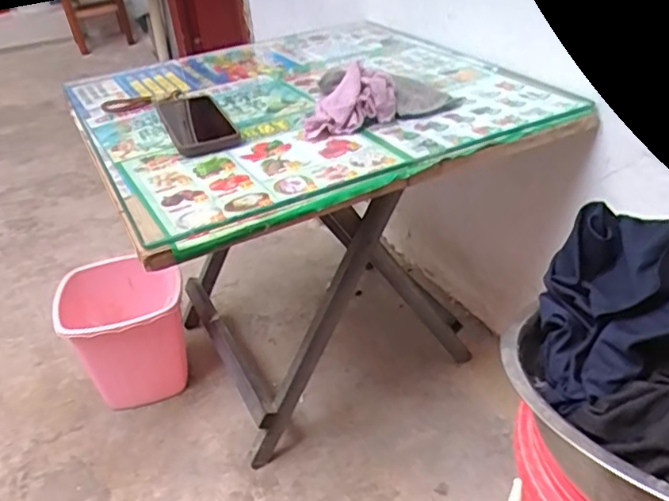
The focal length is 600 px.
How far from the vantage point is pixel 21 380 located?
112.6cm

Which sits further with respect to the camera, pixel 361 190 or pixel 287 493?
pixel 287 493

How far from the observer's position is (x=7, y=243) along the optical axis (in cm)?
146.3

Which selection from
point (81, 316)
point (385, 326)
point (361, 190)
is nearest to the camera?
point (361, 190)

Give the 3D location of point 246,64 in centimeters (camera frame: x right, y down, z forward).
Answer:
(-14.8, -31.0, 99.7)

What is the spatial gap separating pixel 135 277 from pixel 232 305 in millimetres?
243

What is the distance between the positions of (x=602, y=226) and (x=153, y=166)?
498 millimetres

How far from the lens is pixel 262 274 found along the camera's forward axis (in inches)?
53.61

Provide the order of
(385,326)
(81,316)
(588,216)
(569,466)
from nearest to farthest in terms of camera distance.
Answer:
(569,466)
(588,216)
(81,316)
(385,326)

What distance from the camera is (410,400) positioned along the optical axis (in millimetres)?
1032

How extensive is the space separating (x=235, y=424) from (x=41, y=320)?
0.51 m

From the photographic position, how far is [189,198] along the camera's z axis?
0.64m

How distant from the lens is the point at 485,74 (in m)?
0.88

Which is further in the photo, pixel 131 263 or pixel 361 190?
pixel 131 263

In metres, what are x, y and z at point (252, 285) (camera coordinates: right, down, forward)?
(-0.185, 0.079, 1.344)

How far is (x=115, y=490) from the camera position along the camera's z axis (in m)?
0.92

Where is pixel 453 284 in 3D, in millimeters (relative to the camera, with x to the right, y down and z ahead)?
(244, 69, 1227)

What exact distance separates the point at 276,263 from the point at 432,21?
25.21 inches

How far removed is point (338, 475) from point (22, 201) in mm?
1204

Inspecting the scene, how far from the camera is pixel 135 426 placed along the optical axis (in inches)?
40.33

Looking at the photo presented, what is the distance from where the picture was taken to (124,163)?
723 mm

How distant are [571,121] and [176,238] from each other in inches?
19.80
